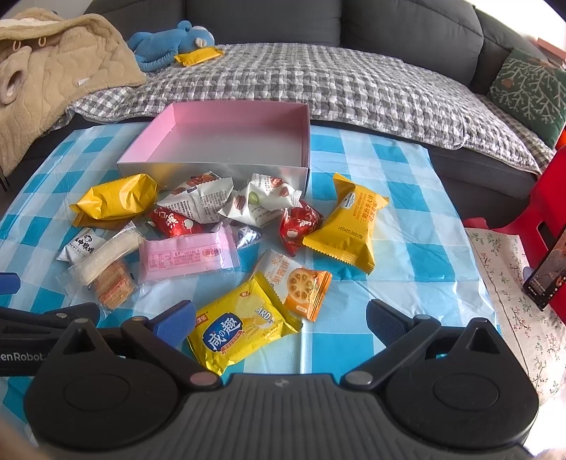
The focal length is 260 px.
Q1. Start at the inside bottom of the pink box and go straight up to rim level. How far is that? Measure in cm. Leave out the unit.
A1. 4

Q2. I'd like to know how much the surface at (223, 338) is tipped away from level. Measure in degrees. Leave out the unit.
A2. 4

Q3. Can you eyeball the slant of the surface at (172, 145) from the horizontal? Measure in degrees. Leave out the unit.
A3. 1

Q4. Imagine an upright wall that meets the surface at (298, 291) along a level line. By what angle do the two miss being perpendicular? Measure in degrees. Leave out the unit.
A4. 10

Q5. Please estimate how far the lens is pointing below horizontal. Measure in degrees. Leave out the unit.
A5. 49

